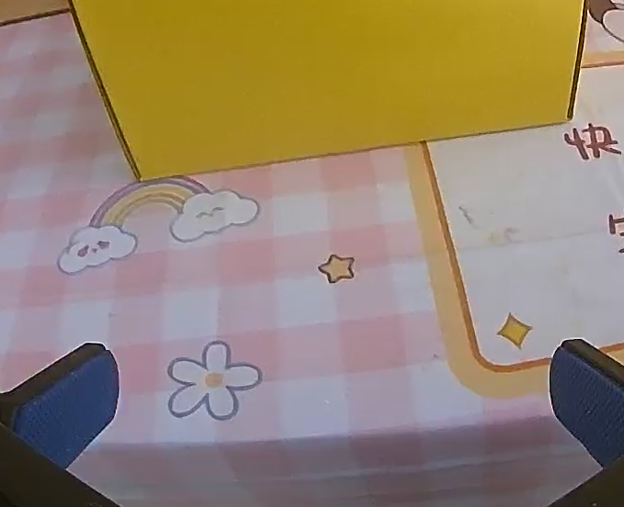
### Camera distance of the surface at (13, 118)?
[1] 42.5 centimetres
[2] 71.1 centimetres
1

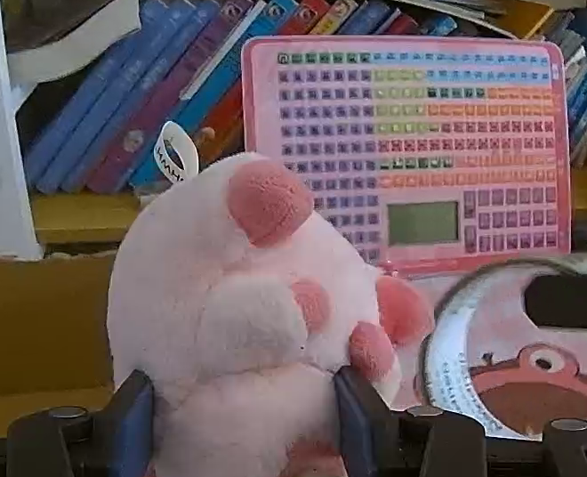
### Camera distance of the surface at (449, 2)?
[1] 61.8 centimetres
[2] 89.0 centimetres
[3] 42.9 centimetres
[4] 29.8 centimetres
1

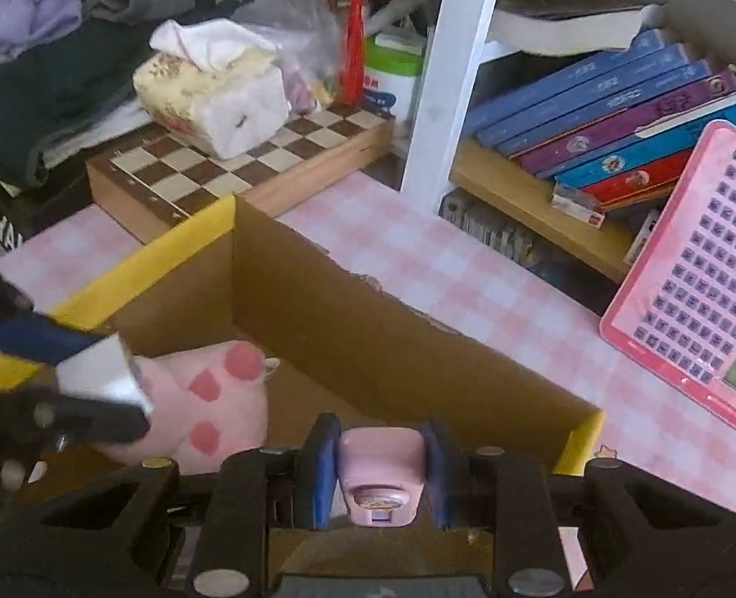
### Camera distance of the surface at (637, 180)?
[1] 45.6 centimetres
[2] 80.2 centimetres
1

